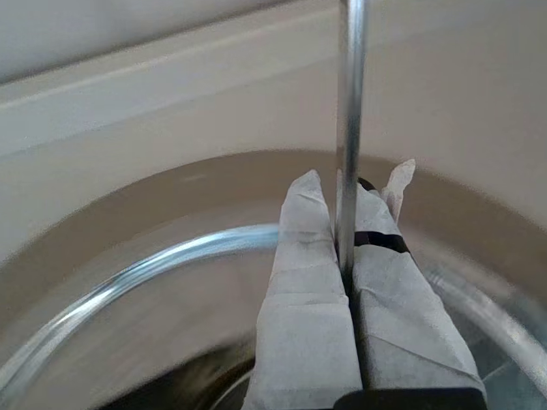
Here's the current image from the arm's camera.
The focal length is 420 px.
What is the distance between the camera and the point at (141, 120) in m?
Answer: 0.217 metres
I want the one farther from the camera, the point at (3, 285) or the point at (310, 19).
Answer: The point at (310, 19)
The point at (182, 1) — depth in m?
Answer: 0.208 metres
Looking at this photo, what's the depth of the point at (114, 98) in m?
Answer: 0.211 metres
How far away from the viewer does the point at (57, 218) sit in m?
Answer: 0.194 metres
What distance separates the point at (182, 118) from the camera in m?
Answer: 0.215 metres
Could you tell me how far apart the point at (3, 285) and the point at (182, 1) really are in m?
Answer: 0.151 metres
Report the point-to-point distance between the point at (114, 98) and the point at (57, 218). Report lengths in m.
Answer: 0.064 metres
